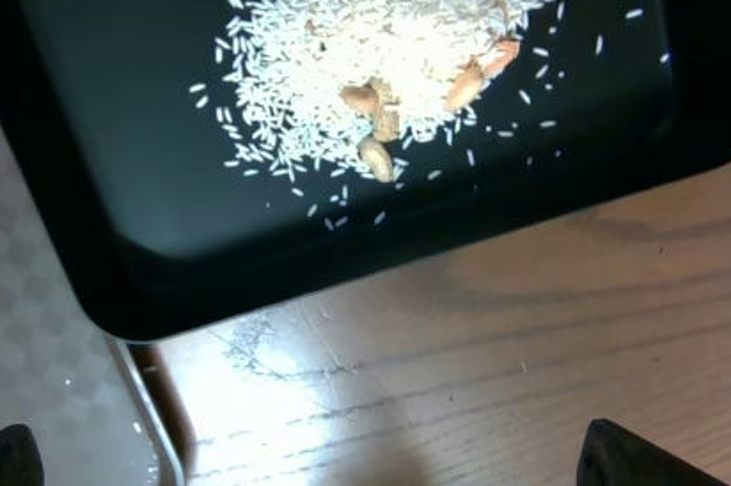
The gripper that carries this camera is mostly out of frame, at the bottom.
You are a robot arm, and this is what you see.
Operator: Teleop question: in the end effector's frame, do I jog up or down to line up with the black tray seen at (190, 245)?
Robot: down
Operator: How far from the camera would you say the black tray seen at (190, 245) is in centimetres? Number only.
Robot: 25.9
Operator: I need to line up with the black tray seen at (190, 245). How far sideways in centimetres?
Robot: 4.9 left
